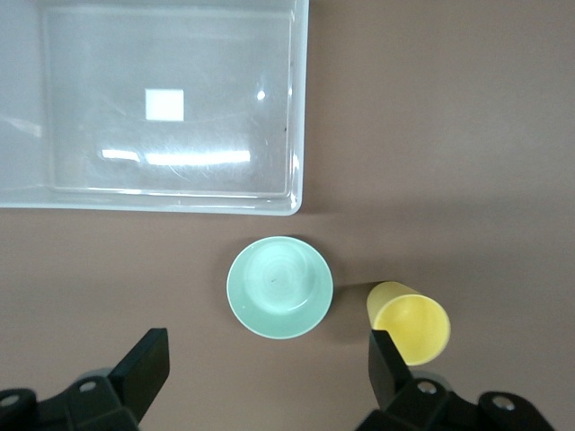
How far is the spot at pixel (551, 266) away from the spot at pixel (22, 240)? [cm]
approximately 65.9cm
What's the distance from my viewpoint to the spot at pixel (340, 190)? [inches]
approximately 16.6in
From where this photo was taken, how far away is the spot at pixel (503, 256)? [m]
approximately 0.429m
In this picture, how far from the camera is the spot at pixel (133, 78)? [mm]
approximately 409mm
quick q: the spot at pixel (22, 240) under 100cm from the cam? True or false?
true
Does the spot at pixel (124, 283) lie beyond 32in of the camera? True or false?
false
